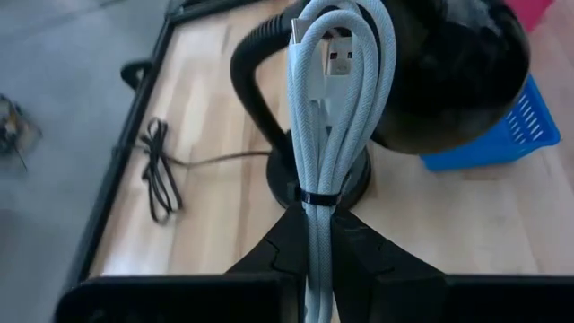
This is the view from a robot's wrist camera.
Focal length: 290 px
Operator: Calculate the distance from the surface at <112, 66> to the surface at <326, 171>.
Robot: roughly 283 centimeters
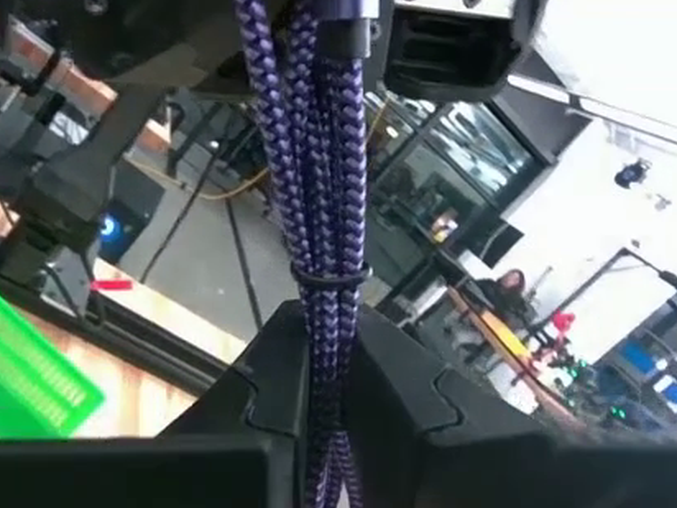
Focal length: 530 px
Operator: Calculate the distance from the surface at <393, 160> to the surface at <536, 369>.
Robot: roughly 230 centimeters
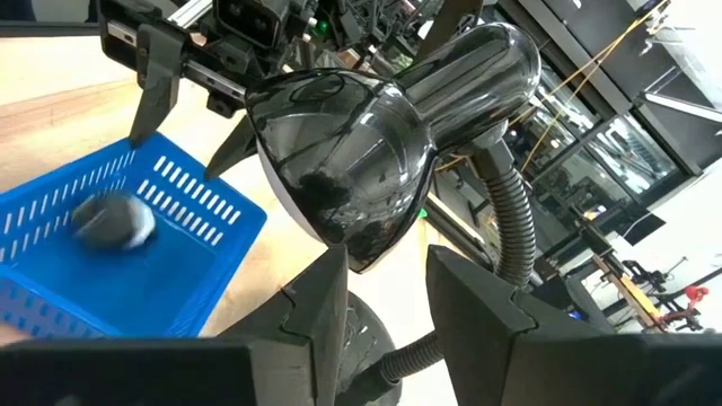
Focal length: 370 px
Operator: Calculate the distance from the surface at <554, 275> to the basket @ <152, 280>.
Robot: roughly 374 centimeters
